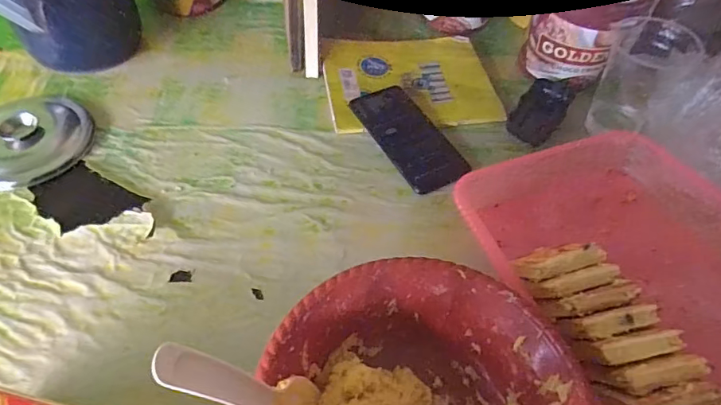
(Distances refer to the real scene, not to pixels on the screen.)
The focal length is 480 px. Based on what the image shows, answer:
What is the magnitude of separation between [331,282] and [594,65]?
45.4 centimetres

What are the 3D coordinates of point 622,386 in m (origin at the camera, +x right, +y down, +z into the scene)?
(0.180, 0.126, 0.326)

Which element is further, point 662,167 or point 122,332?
point 662,167

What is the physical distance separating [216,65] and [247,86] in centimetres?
6.1

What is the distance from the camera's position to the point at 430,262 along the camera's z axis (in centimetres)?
36.7

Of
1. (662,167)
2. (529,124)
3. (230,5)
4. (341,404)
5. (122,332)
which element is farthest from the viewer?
(230,5)

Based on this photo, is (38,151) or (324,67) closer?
(38,151)

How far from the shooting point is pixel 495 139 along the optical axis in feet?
1.829

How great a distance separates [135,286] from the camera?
41.5cm

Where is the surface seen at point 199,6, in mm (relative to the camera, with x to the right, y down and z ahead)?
(-230, -279, 677)

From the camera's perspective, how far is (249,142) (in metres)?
0.531

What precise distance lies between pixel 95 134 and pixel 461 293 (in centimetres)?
42.8

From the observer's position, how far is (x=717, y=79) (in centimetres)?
48.0

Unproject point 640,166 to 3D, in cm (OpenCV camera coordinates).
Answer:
(29.9, -3.8, 50.8)

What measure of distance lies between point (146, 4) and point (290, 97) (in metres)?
0.278

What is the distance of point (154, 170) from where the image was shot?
19.65 inches

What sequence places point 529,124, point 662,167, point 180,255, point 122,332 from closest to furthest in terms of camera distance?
point 122,332 → point 180,255 → point 662,167 → point 529,124

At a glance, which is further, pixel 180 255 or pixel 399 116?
pixel 399 116

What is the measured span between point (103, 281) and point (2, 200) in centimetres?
15.2

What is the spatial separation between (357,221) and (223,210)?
13.3 cm

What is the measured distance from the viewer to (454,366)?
386mm

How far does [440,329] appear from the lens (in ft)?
1.264

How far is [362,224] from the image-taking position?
470mm
